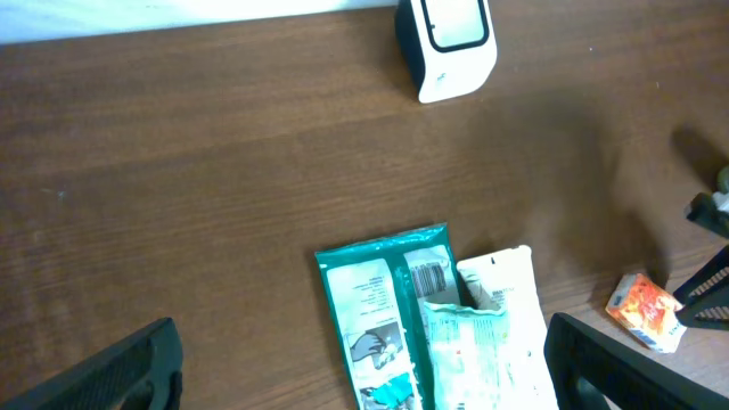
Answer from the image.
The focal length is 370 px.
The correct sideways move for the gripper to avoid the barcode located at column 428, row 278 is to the left.
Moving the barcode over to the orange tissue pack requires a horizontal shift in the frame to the right.
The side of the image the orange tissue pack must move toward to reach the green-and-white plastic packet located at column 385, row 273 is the left.
